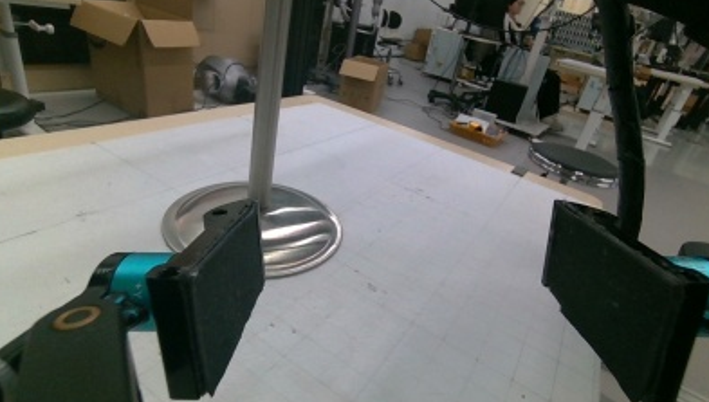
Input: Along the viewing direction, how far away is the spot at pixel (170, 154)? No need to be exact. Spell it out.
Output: Forty-three centimetres.
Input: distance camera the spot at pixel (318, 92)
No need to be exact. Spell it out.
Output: Three hundred twenty-eight centimetres.
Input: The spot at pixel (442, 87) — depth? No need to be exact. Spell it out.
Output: Four hundred fifty centimetres.
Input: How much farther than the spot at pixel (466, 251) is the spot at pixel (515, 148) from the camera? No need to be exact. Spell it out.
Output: Two hundred seventy-four centimetres.
